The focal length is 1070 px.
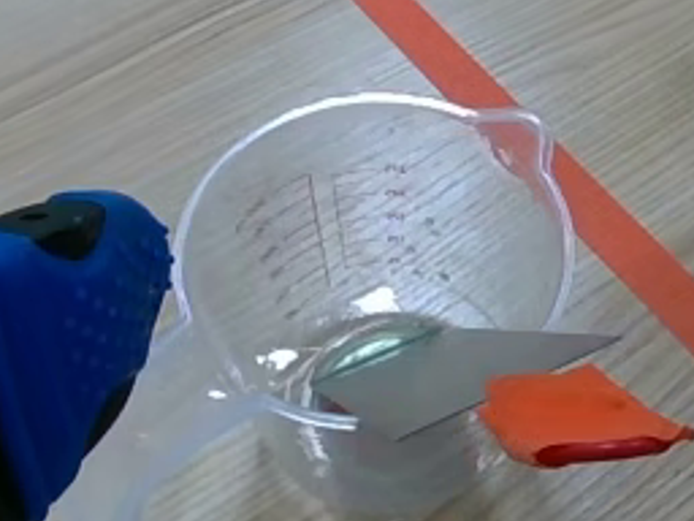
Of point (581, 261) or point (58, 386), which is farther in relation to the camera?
point (581, 261)

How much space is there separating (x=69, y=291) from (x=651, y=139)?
11.98 inches

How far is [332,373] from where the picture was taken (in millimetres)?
325

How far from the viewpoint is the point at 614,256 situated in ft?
1.120

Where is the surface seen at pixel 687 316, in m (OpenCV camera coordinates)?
(0.107, 0.018, 0.327)

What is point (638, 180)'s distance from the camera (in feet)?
1.174

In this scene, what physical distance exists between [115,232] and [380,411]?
13.5cm

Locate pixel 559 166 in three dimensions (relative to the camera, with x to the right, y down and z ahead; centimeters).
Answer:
(7.4, -3.3, 36.5)

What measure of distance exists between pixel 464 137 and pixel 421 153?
0.054ft

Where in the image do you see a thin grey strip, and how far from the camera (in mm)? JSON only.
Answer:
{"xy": [456, 378], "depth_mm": 233}

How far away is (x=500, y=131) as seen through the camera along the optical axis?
0.269 meters

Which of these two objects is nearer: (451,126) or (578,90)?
(451,126)

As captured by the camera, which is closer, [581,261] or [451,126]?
[451,126]

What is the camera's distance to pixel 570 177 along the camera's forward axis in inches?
14.21

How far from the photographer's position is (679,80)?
1.251 feet

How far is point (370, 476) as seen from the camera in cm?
28.8

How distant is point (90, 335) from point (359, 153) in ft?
0.628

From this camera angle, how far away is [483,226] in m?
0.288
